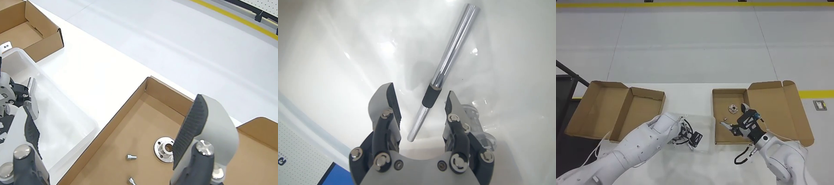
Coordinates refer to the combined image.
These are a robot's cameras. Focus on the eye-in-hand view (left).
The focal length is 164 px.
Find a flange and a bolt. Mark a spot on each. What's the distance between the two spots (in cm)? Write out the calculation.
Flange: at (164, 147), depth ≈ 34.7 cm
Bolt: at (131, 157), depth ≈ 34.0 cm
Offset in the image plane ≈ 7.4 cm
Depth offset = 34.7 - 34.0 = 0.7 cm
Total distance = √(offset in the image plane² + depth offset²) = √(7.4² + 0.7²) = 7.4 cm
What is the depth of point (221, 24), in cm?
129.6
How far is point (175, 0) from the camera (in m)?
1.425
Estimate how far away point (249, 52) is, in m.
1.156
